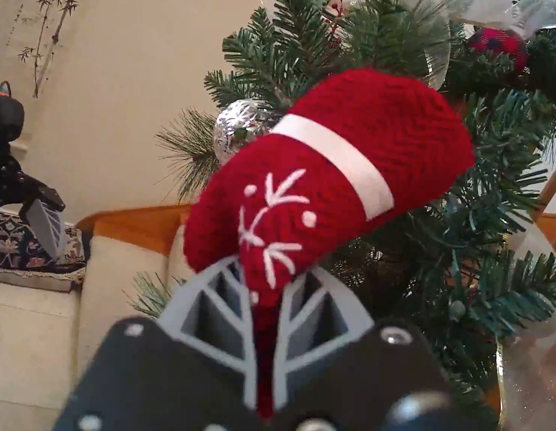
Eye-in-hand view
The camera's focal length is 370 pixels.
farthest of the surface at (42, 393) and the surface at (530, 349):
the surface at (42, 393)
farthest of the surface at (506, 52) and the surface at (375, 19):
the surface at (506, 52)
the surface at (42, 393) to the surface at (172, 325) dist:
1371 millimeters
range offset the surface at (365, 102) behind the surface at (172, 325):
30 millimeters
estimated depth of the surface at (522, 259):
211 millimeters
